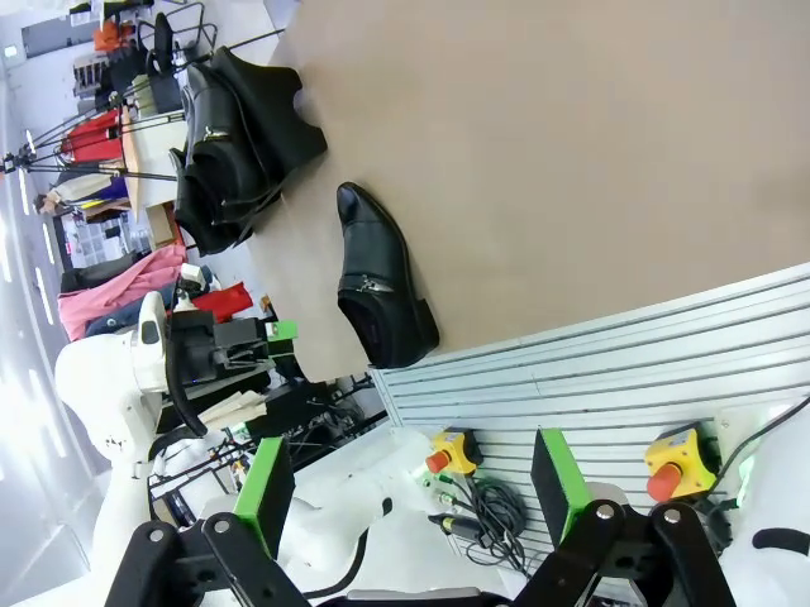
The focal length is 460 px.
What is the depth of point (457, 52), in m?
0.432
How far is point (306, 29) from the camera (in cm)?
61.0
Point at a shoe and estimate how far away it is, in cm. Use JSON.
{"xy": [392, 321], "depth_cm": 59.5}
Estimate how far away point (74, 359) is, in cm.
48.6
